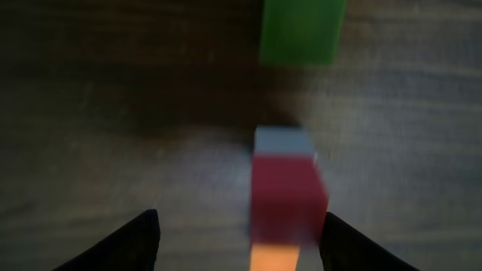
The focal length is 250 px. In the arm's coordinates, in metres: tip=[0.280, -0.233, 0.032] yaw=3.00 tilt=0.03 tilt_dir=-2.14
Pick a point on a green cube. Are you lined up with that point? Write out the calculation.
Green cube: at (302, 30)
Going straight down, the gripper lands at: (240, 167)
Gap right in the image ≈ 0.021 m
Gap up in the image ≈ 0.070 m
Image right, in the arm's axes = (cos(yaw), sin(yaw)) = (cos(3.00), sin(3.00)) = (-0.990, 0.141)
Image up, in the arm's axes = (-sin(yaw), cos(yaw)) = (-0.141, -0.990)
Move = gap right × image right + gap up × image up = 0.021 × (-0.990, 0.141) + 0.070 × (-0.141, -0.990) = (-0.031, -0.066) m
Goal = tip + move = (0.280, -0.233) + (-0.031, -0.066) = (0.249, -0.299) m
Distance to move = √((-0.031)² + (-0.066)²) = 0.073 m
Lined up (within 0.02 m)? 0.073 ≥ 0.02, so no
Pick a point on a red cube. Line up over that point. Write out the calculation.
Red cube: at (286, 199)
Going straight down, the gripper lands at: (240, 167)
Gap right in the image ≈ 0.016 m
Gap up in the image ≈ 0.021 m (as if seen from straight overhead; perspective puts the point's pixel below the landing spot)
Image right, in the arm's axes = (cos(yaw), sin(yaw)) = (cos(3.00), sin(3.00)) = (-0.990, 0.141)
Image up, in the arm's axes = (-sin(yaw), cos(yaw)) = (-0.141, -0.990)
Move = gap right × image right + gap up × image up = 0.016 × (-0.990, 0.141) + 0.021 × (-0.141, -0.990) = (-0.019, -0.019) m
Goal = tip + move = (0.280, -0.233) + (-0.019, -0.019) = (0.261, -0.252) m
Distance to move = √((-0.019)² + (-0.019)²) = 0.027 m
Lined up already (within 0.02 m)? 0.027 ≥ 0.02, so no
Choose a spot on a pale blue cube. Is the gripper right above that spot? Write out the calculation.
Pale blue cube: at (284, 141)
Going straight down, the gripper lands at: (240, 167)
Gap right in the image ≈ 0.021 m
Gap up in the image ≈ 0.022 m
Image right, in the arm's axes = (cos(yaw), sin(yaw)) = (cos(3.00), sin(3.00)) = (-0.990, 0.141)
Image up, in the arm's axes = (-sin(yaw), cos(yaw)) = (-0.141, -0.990)
Move = gap right × image right + gap up × image up = 0.021 × (-0.990, 0.141) + 0.022 × (-0.141, -0.990) = (-0.024, -0.019) m
Goal = tip + move = (0.280, -0.233) + (-0.024, -0.019) = (0.256, -0.252) m
Distance to move = √((-0.024)² + (-0.019)²) = 0.031 m
Lined up (within 0.02 m)? 0.031 ≥ 0.02, so no
